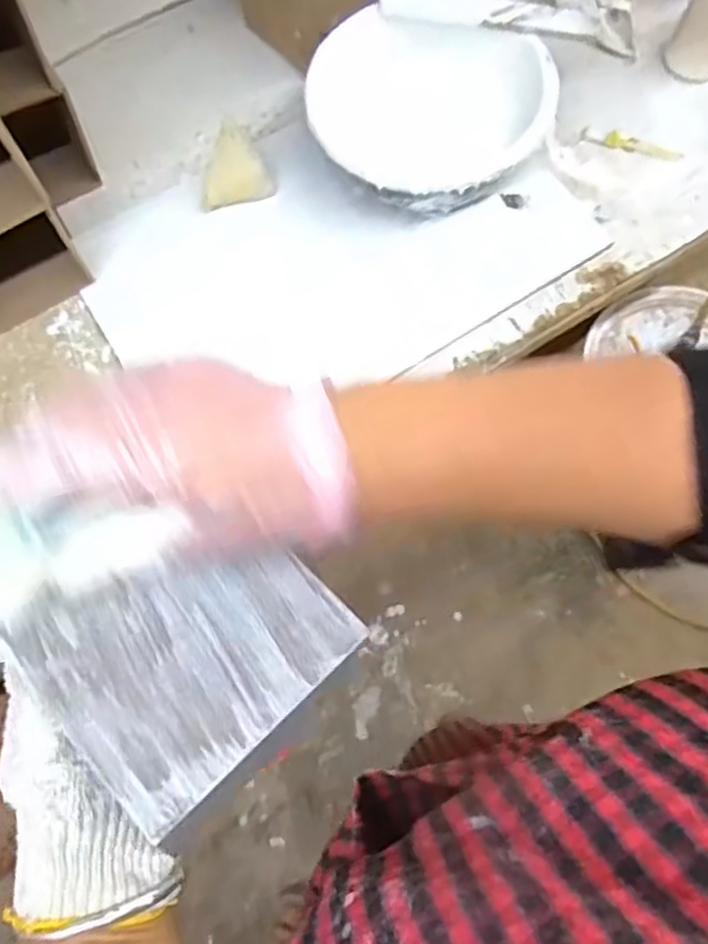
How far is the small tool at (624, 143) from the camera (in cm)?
71.4
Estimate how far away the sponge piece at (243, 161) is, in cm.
67.1
